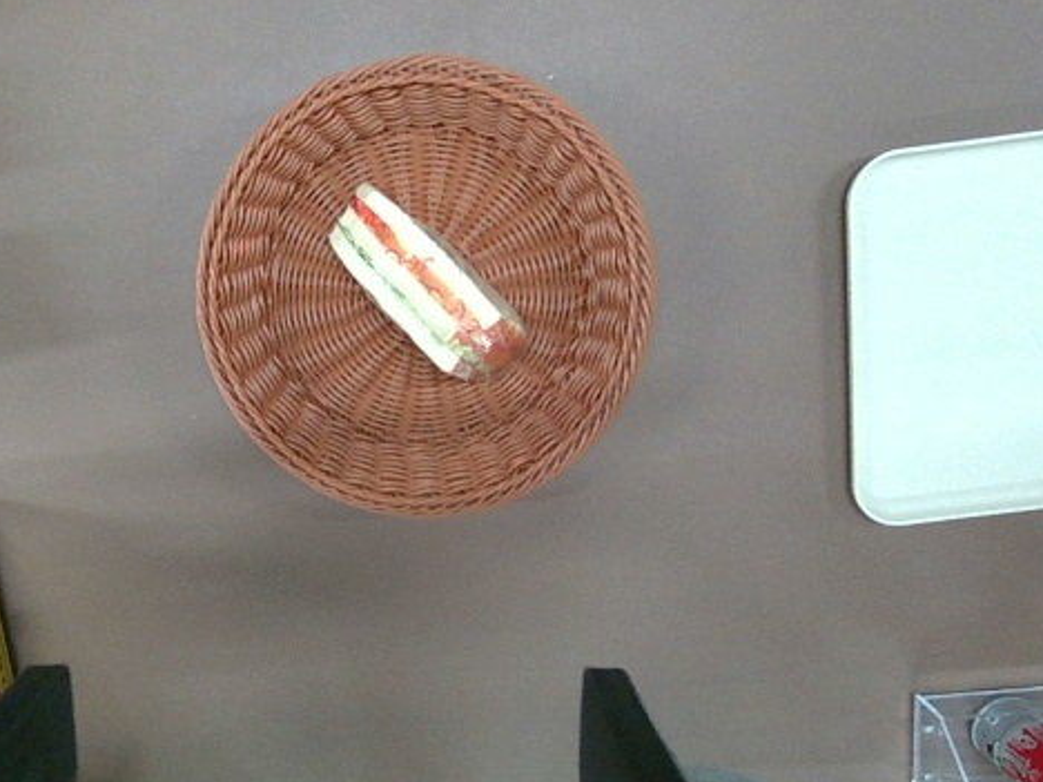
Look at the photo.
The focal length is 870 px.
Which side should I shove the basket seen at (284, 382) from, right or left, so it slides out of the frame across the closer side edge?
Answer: right
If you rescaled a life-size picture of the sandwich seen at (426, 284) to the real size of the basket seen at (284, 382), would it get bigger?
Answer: yes
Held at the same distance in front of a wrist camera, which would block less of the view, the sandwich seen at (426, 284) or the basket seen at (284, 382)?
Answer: the sandwich
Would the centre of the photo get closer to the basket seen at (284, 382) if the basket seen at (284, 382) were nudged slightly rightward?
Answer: yes
